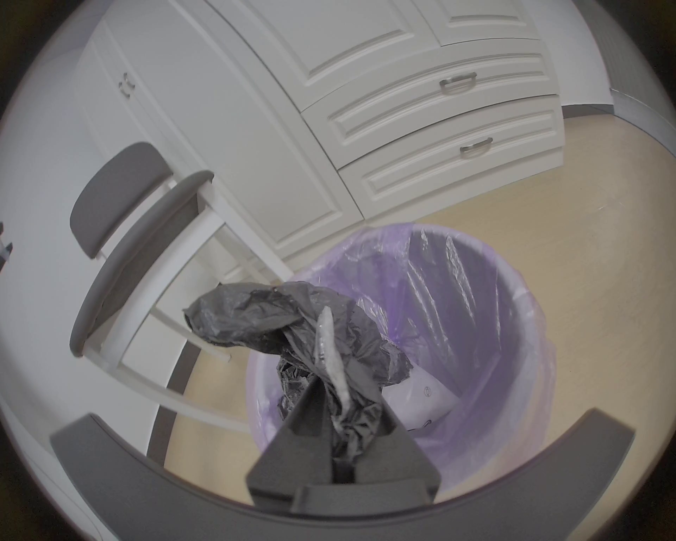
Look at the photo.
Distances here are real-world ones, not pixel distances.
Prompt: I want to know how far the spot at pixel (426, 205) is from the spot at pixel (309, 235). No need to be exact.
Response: 409 mm

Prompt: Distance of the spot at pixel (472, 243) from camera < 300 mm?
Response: Yep

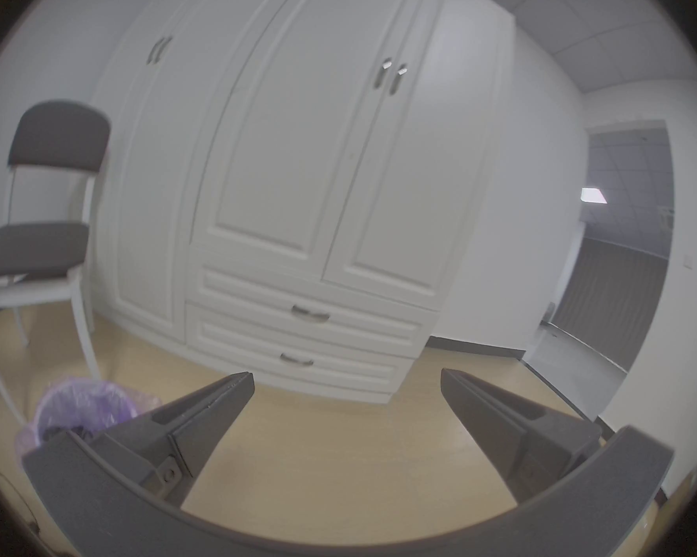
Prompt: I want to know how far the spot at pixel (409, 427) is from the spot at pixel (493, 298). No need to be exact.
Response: 1126 mm

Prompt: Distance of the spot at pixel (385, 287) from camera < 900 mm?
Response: Yep

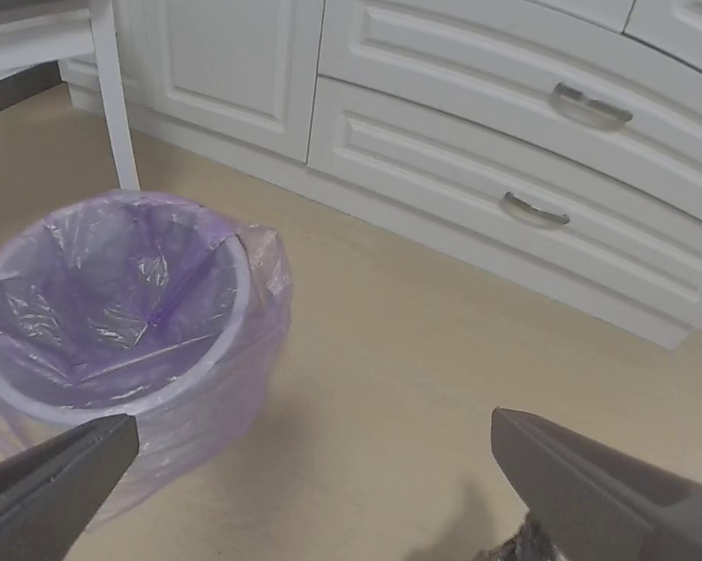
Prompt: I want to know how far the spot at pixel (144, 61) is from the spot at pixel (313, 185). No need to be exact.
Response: 465 mm

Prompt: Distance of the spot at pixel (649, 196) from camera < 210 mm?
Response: Nope

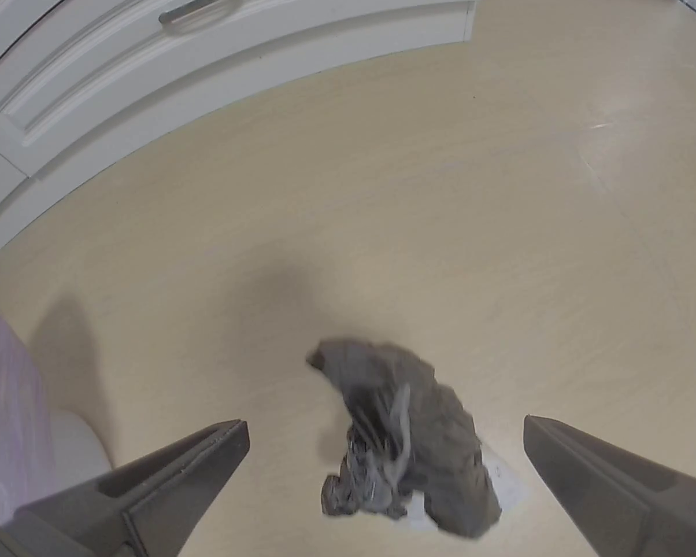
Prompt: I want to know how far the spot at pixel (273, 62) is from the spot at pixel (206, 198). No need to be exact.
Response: 228 mm

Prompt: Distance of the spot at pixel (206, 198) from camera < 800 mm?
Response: Yep

